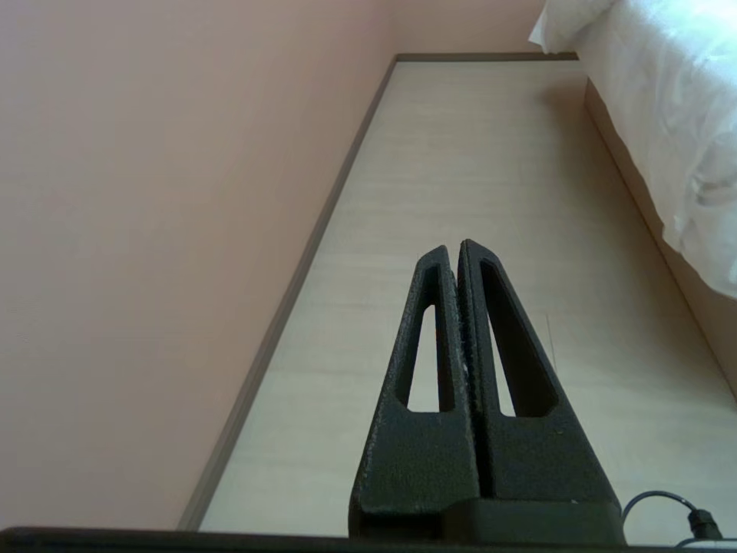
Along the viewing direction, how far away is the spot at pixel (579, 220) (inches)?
51.6 inches
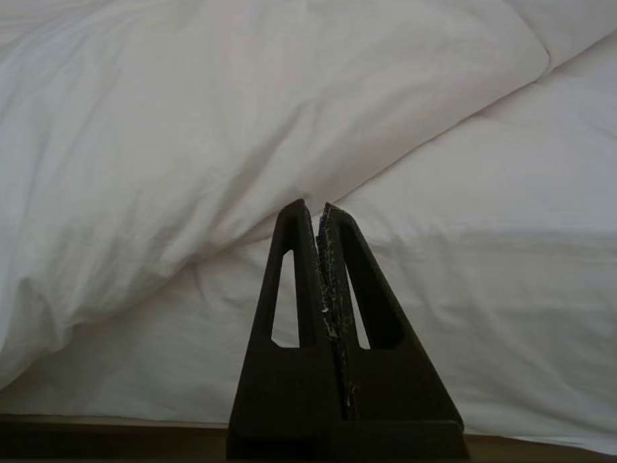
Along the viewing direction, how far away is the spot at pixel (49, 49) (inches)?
13.3 inches
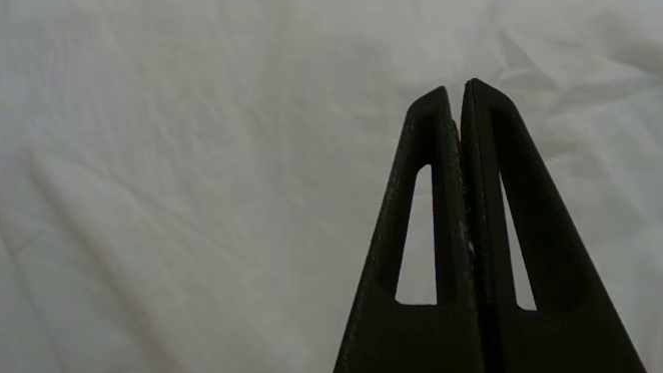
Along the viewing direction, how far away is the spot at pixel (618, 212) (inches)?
12.5 inches
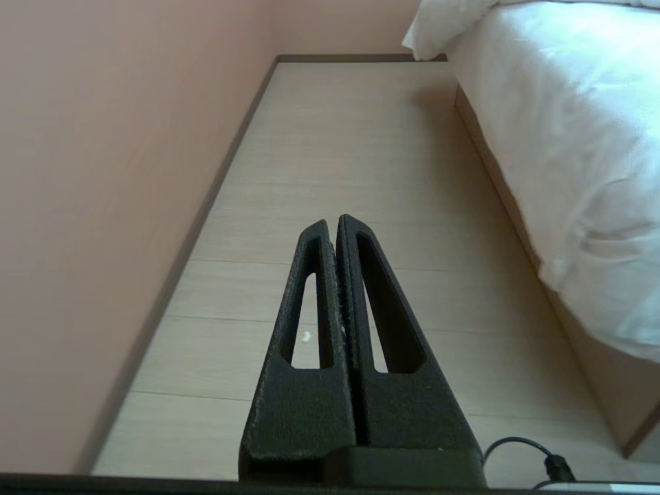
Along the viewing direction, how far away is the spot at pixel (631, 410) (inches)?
28.7 inches
